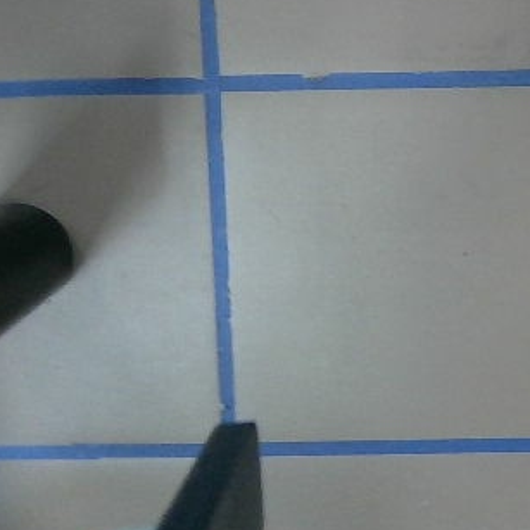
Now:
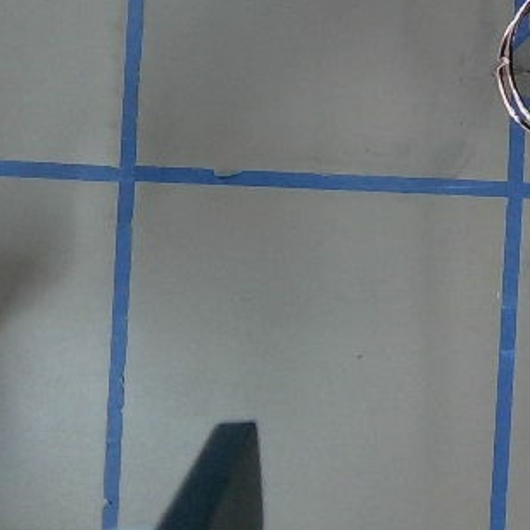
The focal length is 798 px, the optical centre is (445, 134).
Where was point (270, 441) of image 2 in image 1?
[379, 341]
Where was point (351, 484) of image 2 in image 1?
[463, 376]
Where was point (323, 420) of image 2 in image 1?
[432, 317]
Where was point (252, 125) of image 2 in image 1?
[338, 24]
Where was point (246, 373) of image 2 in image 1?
[351, 277]
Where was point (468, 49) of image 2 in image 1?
out of view
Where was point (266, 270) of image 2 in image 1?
[364, 174]
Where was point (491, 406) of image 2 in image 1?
out of view
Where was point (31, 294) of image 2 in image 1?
[126, 212]
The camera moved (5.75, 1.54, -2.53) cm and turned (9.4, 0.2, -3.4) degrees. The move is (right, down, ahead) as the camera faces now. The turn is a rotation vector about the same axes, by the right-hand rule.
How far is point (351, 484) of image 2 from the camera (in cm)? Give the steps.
Match in image 1: (463, 376)
Lens distortion: small
Corrected for the turn = (463, 376) rotated by (-9.4, -0.2, 3.4) degrees = (442, 528)
Parallax in x = 442 - 351 = 91 px
Pixels from centre = 442 - 445 = -3 px
Depth = (focal length * move right - pixels from centre * move ahead) / parallax = (798 * 5.75 - (-3) * (-2.53)) / 91 = (4588.5 - 7.59) / 91 = 4580.91 / 91 = 50.3 cm
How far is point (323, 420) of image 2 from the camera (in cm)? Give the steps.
Match in image 1: (432, 317)
Lens distortion: small
Corrected for the turn = (432, 317) rotated by (-9.4, -0.2, 3.4) degrees = (413, 460)
Parallax in x = 413 - 323 = 90 px
Pixels from centre = 413 - 445 = -32 px
Depth = (focal length * move right - pixels from centre * move ahead) / parallax = (798 * 5.75 - (-32) * (-2.53)) / 90 = (4588.5 - 80.96) / 90 = 4507.54 / 90 = 50.1 cm
